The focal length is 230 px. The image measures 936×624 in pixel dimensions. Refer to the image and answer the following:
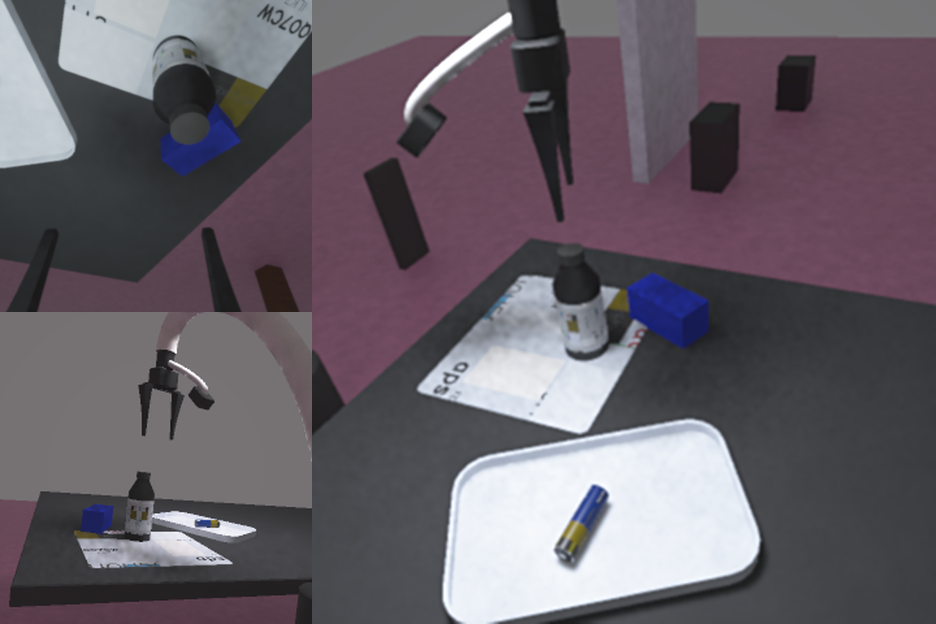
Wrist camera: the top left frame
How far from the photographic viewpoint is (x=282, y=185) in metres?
1.464

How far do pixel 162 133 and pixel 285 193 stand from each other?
1.438m

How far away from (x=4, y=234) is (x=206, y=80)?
0.607 m

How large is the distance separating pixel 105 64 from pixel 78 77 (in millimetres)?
42

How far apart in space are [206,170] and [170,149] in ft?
0.390

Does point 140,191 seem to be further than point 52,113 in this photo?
Yes

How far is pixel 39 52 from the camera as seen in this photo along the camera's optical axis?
0.281 meters

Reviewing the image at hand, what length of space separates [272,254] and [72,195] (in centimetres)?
216.4

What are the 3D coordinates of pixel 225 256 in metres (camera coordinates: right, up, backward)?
(0.613, -0.892, -2.106)

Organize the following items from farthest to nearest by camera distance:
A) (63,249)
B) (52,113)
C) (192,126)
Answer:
(63,249) > (52,113) > (192,126)

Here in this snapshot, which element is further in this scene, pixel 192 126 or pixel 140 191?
pixel 140 191

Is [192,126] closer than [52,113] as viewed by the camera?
Yes

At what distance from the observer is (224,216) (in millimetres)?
1685

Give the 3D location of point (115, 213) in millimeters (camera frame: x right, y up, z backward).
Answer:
(-87, -122, -504)

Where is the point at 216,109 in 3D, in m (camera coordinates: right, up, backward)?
(0.079, 0.060, -0.308)

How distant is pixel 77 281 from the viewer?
2475 mm

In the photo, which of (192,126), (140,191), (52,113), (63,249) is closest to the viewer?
(192,126)

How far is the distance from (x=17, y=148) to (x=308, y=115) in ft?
1.475

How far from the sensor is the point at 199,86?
0.191 m

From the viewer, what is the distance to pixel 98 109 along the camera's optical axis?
0.334 metres

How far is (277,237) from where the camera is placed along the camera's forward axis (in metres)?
1.890

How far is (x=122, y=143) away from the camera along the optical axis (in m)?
0.377

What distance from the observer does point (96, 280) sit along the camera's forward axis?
8.078 feet
